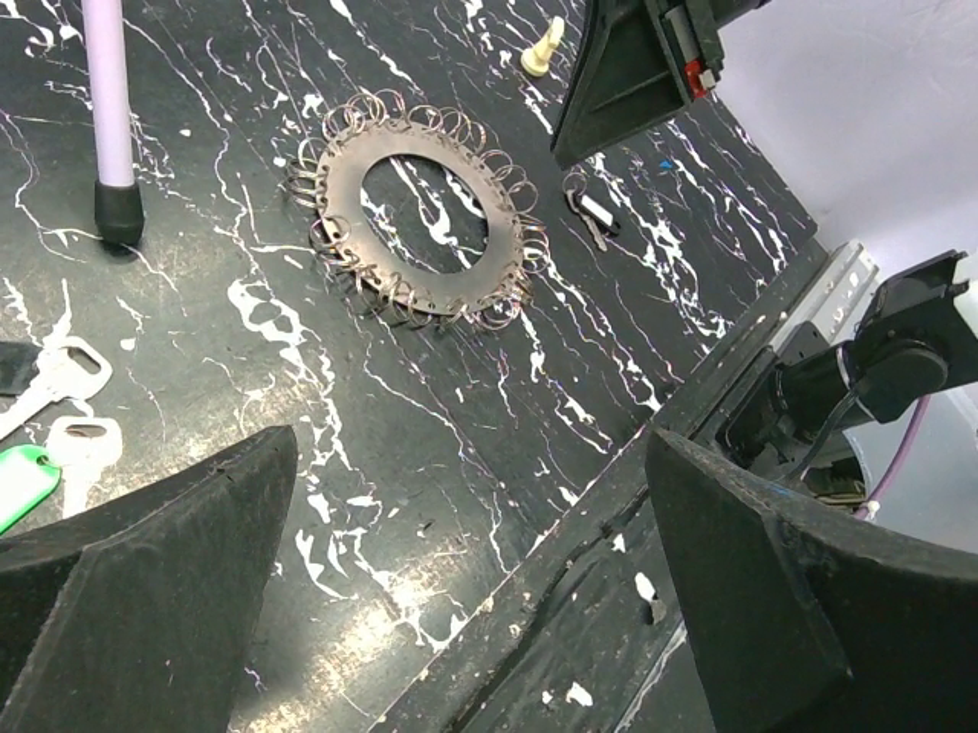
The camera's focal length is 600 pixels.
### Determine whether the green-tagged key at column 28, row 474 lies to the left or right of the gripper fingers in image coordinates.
left

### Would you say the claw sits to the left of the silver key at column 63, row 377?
nope

